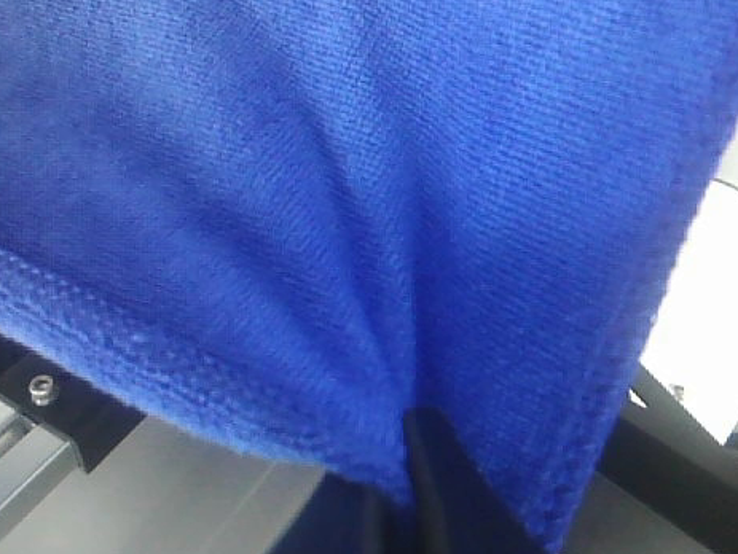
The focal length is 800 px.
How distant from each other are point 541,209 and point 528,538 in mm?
58

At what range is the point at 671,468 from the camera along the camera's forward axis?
280mm

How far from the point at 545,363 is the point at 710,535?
0.586ft

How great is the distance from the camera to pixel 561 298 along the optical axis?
122 mm

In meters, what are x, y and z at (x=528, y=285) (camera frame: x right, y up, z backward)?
(0.025, -0.001, -0.124)

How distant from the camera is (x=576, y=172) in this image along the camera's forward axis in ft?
0.41

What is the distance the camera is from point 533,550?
3.15 inches

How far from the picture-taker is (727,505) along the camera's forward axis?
26.7 centimetres

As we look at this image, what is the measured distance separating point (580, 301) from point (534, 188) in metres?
0.02

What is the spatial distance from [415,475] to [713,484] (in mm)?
214

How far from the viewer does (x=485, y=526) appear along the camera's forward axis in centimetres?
8.5

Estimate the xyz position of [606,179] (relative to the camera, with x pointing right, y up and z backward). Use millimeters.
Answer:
(37, 15, -124)

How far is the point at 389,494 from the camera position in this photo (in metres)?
0.09

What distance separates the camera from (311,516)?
88mm

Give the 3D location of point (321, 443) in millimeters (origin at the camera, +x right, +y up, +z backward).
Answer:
(-6, -21, -100)

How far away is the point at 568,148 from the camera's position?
0.414 feet

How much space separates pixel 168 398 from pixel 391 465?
0.03 m
